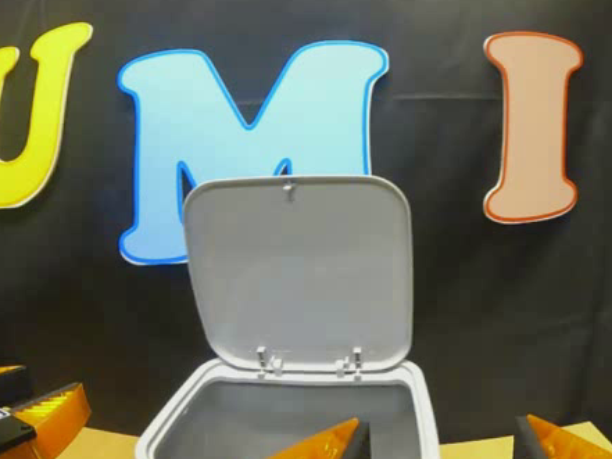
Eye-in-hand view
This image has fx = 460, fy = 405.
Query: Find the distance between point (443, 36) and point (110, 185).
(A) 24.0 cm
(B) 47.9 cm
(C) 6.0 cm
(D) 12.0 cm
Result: B
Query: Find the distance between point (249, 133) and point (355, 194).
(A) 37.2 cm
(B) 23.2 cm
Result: B
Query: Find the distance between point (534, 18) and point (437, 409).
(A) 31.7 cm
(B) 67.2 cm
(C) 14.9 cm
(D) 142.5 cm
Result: B
